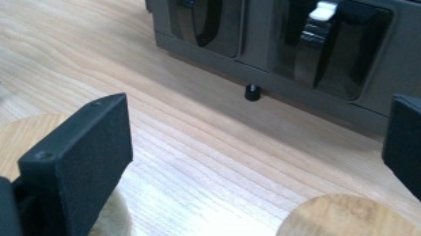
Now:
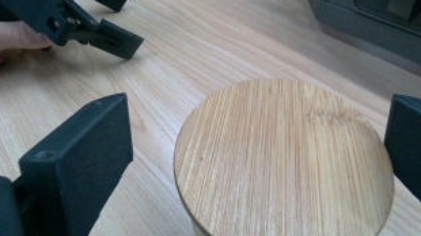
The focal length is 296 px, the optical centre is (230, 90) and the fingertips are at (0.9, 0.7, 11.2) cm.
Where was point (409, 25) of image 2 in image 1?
[206, 48]
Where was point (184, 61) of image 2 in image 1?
[41, 97]
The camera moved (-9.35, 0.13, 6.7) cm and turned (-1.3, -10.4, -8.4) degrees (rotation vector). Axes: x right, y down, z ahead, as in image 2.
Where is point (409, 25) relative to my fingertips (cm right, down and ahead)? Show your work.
Same point in image 1: (206, 48)
Lens distortion: small
With the camera's turn undone = (206, 48) rotated by (1.3, 10.4, 8.4) degrees = (267, 42)
Shift in x = 267 - 409 = -142 px
Pixels from centre = 267 - 230 = 37 px
Depth = (focal length · move right - pixels from centre · move ahead) / shift = (296 · (-9.35) - 37 · 6.7) / (-142) = (-2767.6 - 247.9) / (-142) = -3015.5 / (-142) = 21.2 cm
Right of the camera = (x - centre x) · depth / focal length = (409 - 230) · 21.2 / 296 = 12.8 cm
Down from the camera = (y - centre y) · depth / focal length = (25 - 90) · 21.2 / 296 = -4.7 cm
From the fingertips = (right, down, depth) - fingertips = (12.8, -4.7, 21.2) - (0.9, 0.7, 11.2) = (11.9, -5.4, 10.0) cm
Between the fingers? no
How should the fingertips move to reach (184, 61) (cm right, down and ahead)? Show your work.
Same point in image 1: (41, 97)
Lens distortion: small
With the camera's turn undone = (41, 97) rotated by (1.3, 10.4, 8.4) degrees = (111, 68)
Shift in x = 111 - 184 = -73 px
Pixels from centre = 111 - 230 = -119 px
Depth = (focal length · move right - pixels from centre · move ahead) / shift = (296 · (-9.35) - (-119) · 6.7) / (-73) = (-2767.6 - (-797.3)) / (-73) = -1970.3 / (-73) = 27.0 cm
Right of the camera = (x - centre x) · depth / focal length = (184 - 230) · 27.0 / 296 = -4.2 cm
Down from the camera = (y - centre y) · depth / focal length = (61 - 90) · 27.0 / 296 = -2.6 cm
From the fingertips = (right, down, depth) - fingertips = (-4.2, -2.6, 27.0) - (0.9, 0.7, 11.2) = (-5.1, -3.3, 15.8) cm
Between the fingers? no
